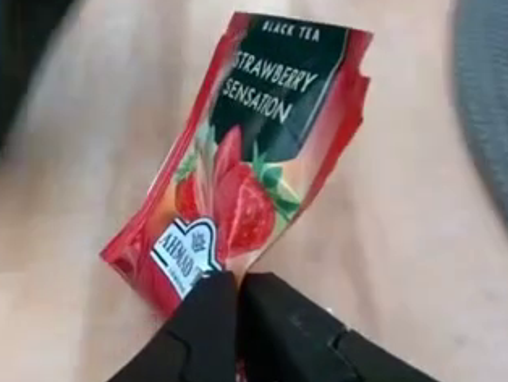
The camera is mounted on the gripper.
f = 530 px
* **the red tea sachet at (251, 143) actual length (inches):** 2.9
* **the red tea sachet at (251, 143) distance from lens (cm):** 11.7
